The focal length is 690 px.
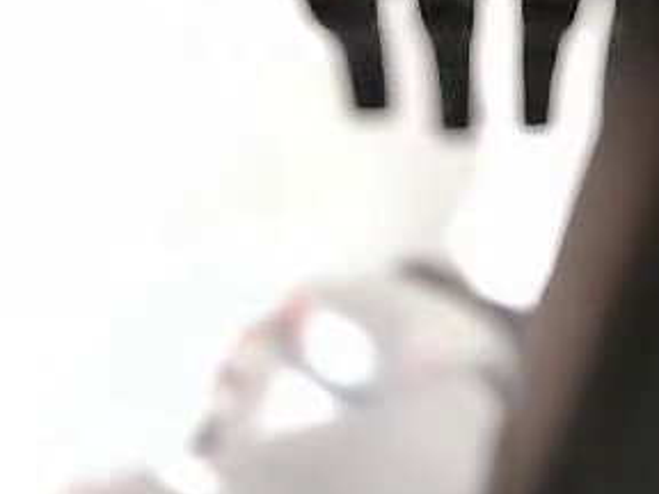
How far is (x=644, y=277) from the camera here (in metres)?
0.058

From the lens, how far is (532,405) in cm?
8.6

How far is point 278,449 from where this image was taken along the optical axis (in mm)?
196

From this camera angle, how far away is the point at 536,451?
8.5 centimetres

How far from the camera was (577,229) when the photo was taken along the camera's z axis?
7.2 centimetres

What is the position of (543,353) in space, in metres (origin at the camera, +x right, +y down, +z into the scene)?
(0.026, 0.013, 0.081)

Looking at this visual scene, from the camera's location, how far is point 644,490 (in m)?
0.075

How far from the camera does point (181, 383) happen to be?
567 mm

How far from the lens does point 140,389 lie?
578 mm

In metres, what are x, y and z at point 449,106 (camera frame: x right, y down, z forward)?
(0.036, -0.043, 0.204)

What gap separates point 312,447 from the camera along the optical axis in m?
0.201

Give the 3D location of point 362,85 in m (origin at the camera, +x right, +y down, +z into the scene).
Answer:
(0.008, -0.039, 0.168)
